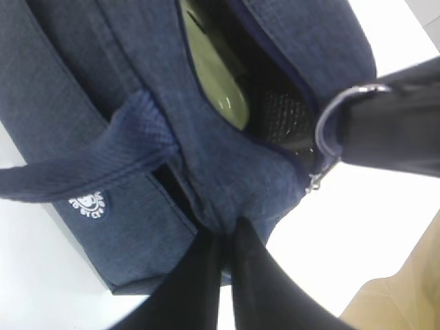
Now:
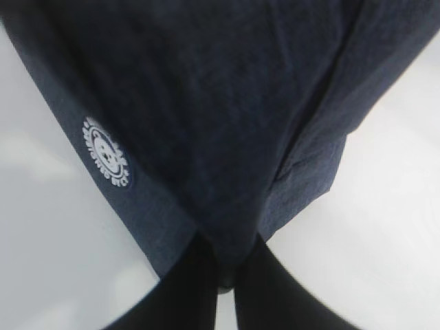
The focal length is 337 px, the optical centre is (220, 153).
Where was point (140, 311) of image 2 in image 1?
on the gripper
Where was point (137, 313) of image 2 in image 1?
on the gripper
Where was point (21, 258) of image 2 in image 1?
out of view
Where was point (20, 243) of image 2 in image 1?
out of view
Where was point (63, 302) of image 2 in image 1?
out of view
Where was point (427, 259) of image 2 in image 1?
hidden
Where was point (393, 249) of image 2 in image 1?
hidden
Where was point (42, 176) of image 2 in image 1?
out of view
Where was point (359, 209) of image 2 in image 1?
hidden
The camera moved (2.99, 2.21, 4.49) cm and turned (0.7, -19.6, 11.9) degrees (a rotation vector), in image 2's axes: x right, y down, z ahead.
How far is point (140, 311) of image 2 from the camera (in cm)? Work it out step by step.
In image 1: it moves with the camera, so can't triangulate
Depth by eye ≈ 6.8 cm
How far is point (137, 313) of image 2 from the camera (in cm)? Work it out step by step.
In image 1: it moves with the camera, so can't triangulate
Depth by eye ≈ 6.7 cm
